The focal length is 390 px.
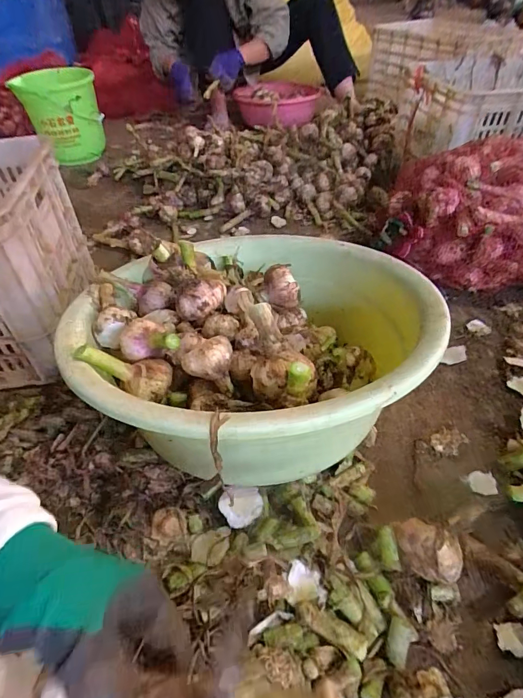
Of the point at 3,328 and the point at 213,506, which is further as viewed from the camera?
the point at 3,328

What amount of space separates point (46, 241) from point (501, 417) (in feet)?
2.410

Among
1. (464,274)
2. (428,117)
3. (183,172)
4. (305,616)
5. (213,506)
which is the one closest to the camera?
(305,616)

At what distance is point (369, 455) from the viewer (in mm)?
528

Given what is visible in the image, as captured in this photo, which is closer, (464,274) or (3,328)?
(3,328)

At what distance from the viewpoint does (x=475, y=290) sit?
28.94 inches

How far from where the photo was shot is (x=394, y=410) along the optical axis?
57.2 centimetres

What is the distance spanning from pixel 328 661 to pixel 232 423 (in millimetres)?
245

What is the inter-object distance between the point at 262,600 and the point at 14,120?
7.897 feet

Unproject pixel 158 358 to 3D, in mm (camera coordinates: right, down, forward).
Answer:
(-119, 11, 446)

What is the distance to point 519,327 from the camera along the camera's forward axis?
2.289 feet

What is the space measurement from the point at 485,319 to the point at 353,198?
509mm

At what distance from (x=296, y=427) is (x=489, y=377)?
462 millimetres

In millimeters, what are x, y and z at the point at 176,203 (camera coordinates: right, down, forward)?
(-249, -428, 1139)

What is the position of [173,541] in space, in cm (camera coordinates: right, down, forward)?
(-10.3, 22.3, 45.0)

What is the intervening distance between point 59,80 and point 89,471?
1.599 metres

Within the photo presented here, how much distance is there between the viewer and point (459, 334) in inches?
27.04

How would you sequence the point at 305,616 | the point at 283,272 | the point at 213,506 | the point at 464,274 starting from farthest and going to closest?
the point at 464,274, the point at 283,272, the point at 213,506, the point at 305,616

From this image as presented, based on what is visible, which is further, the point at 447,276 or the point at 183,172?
the point at 183,172

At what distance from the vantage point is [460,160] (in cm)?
66.2

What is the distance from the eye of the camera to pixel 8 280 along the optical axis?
0.530 meters

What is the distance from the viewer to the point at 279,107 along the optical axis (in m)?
1.567

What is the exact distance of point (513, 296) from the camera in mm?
763
